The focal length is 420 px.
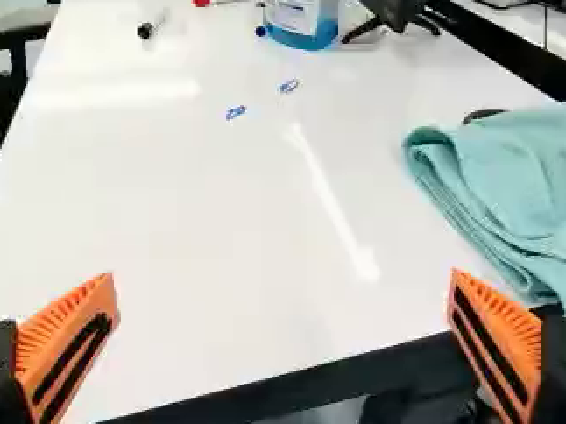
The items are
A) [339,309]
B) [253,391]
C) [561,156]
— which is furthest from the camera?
[561,156]

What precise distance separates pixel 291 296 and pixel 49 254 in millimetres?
163

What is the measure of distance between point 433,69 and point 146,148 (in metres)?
0.378

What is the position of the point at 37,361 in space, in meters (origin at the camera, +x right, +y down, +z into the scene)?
(-0.074, 0.045, 0.126)

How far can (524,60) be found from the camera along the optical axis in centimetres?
59.7

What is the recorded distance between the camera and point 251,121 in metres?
0.427

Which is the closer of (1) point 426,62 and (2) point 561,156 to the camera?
(2) point 561,156

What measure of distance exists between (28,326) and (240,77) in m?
0.421

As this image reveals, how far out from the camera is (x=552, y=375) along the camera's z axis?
4.49 inches

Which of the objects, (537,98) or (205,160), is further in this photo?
(537,98)

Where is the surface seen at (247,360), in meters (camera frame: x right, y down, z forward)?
(-0.020, 0.082, 0.237)

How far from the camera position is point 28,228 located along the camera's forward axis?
0.966ft

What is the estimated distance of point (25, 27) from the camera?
0.709m

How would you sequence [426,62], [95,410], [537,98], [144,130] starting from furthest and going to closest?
[426,62]
[537,98]
[144,130]
[95,410]

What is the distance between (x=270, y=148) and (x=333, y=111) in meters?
0.100

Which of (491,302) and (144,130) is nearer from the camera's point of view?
(491,302)

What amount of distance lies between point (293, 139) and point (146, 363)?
0.815 feet

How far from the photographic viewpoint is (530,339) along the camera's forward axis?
0.134 meters

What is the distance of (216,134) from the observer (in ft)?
1.334

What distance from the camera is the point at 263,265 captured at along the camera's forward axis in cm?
28.7

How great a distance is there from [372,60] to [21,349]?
53.2 cm

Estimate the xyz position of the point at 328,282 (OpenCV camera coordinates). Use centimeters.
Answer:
(3.0, 4.6, 27.9)

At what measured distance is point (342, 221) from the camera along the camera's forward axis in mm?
322
